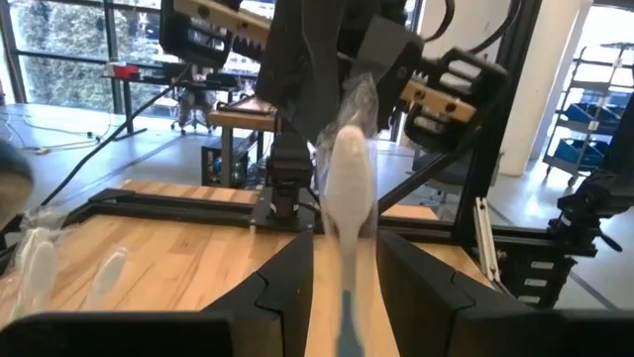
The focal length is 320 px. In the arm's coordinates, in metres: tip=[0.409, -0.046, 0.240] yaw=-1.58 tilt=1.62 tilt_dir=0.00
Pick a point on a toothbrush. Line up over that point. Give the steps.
Toothbrush: pixel (346, 188)
Where the gripper would land: (348, 237)
Offset right in the picture ~ -0.004 m
Offset up in the picture ~ -0.010 m, ignoring height (the point only appears above the landing spot because of the viewpoint)
Picture right, in the arm's axes = (cos(yaw), sin(yaw)) = (cos(-1.58), sin(-1.58)) = (-0.009, -1.000)
Picture up, in the arm's axes = (-sin(yaw), cos(yaw)) = (1.000, -0.009)
Move = offset right * picture right + offset up * picture up = -0.004 * (-0.009, -1.000) + (-0.010) * (1.000, -0.009) = (-0.010, 0.004) m
New position = tip + move = (0.409, -0.046) + (-0.010, 0.004) = (0.399, -0.042) m
Distance to move = sqrt((-0.010)**2 + 0.004**2) = 0.011 m
Lined up before the move (within 0.02 m)? 0.011 < 0.02, so yes
